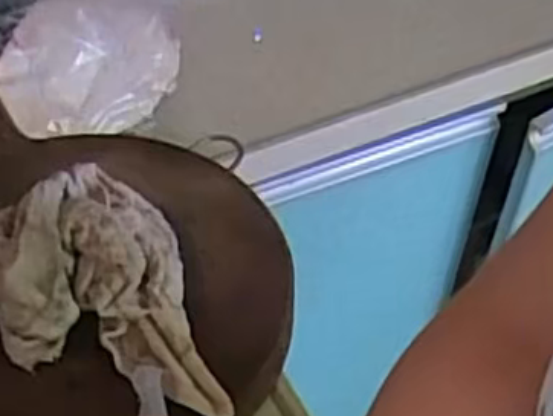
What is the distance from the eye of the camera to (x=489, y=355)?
41.2cm

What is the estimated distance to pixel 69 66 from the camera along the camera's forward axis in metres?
0.80

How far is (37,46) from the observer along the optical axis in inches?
31.33

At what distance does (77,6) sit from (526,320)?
0.53 metres

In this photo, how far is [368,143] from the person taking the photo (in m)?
0.91

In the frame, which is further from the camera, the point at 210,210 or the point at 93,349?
the point at 210,210

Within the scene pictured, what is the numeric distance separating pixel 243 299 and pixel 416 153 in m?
0.35

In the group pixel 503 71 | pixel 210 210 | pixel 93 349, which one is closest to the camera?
pixel 93 349

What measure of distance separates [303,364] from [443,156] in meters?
0.30

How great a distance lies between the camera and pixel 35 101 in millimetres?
792

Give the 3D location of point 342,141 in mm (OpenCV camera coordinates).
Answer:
(59, -59, 884)

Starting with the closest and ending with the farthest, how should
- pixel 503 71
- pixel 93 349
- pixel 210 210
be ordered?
pixel 93 349 → pixel 210 210 → pixel 503 71

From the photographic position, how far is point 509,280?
1.316 feet

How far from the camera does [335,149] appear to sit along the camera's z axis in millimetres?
888

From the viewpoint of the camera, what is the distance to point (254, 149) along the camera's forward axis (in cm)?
83.1

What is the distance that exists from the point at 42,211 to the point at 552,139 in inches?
20.43

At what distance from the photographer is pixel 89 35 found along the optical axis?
0.80m

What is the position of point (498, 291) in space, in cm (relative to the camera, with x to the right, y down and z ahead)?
(9.2, 3.5, 40.6)

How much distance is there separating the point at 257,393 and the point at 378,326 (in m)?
0.53

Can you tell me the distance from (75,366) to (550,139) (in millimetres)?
532

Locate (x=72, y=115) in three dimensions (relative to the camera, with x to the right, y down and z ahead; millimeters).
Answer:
(-171, -77, 805)
